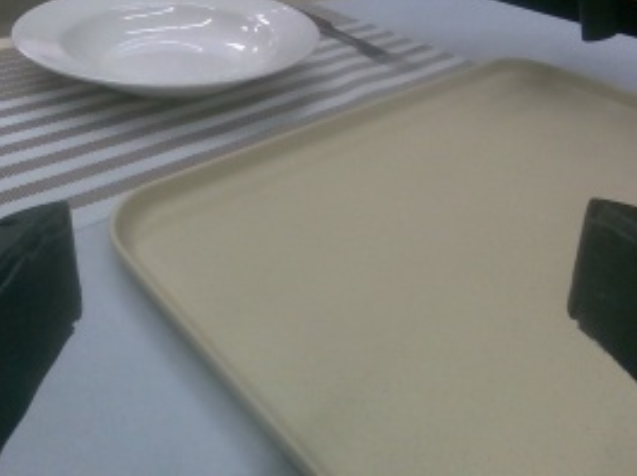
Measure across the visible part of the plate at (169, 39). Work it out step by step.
Real size ≈ 20.6 cm
Edges: (13, 39), (318, 39)
Size in the image = 318 − 13 = 305 px
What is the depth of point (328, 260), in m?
0.229
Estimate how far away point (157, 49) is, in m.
0.411
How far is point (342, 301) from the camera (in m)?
0.210
